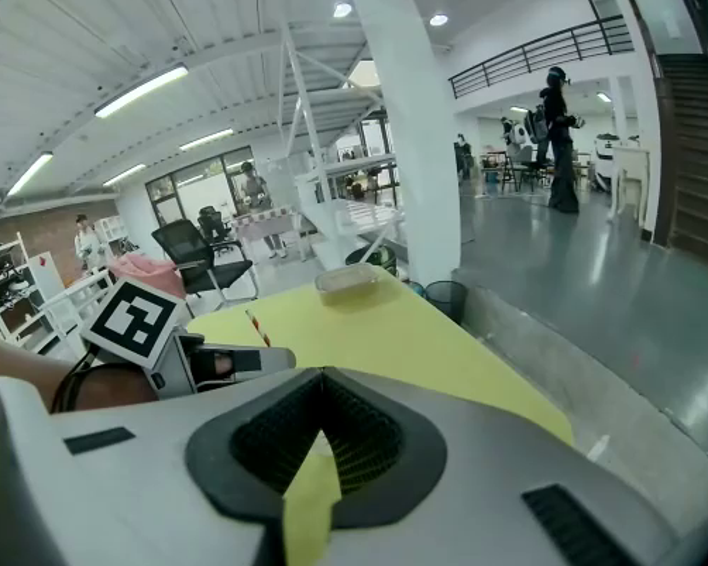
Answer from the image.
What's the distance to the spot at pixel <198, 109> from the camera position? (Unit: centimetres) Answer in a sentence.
In camera coordinates, the spot at pixel <198, 109> has a depth of 245.8 centimetres.
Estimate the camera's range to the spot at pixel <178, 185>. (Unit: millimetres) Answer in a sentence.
The distance from the camera to the spot at pixel <178, 185> is 3965 millimetres.
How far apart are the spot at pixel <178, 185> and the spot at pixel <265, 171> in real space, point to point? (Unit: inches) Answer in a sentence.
Going straight from the spot at pixel <178, 185> to the spot at pixel <265, 171> covers 93.2 inches.
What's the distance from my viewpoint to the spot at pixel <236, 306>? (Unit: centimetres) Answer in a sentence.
From where the picture was taken, the spot at pixel <236, 306> is about 58.5 centimetres away.
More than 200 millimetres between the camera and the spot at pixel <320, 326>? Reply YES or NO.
YES
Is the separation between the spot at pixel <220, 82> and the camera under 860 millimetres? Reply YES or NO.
NO
